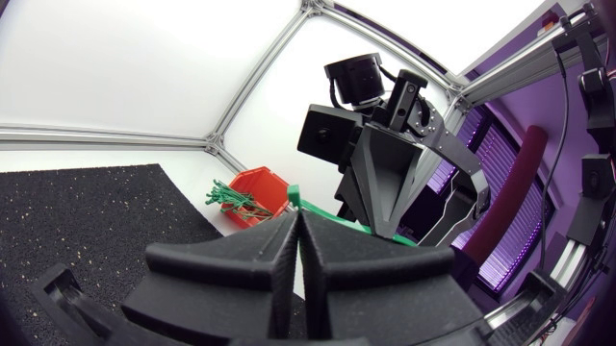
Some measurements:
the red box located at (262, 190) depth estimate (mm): 720
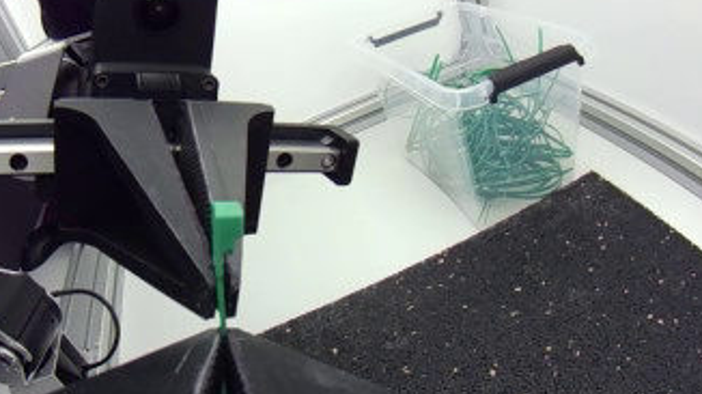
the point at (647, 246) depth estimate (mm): 416
